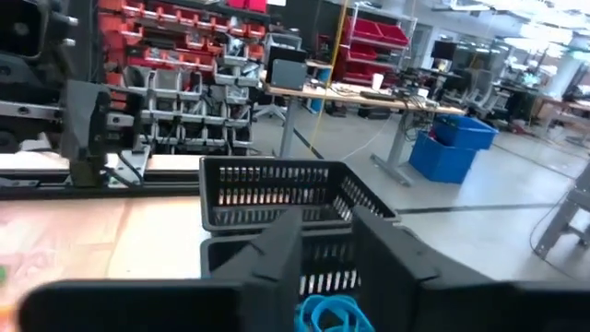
how much farther is the point at column 508, row 194 compared to the point at column 360, row 242
[m] Roughly is fine.
Answer:
around 3.0 metres
how much farther is the point at column 222, row 26 compared to the point at column 348, row 253
[m] Roughly is fine.
Answer:
around 1.7 metres
how much farther is the point at column 561, row 29 compared to the point at column 384, row 148
[m] Roughly is fine.
Answer:
around 1.1 metres
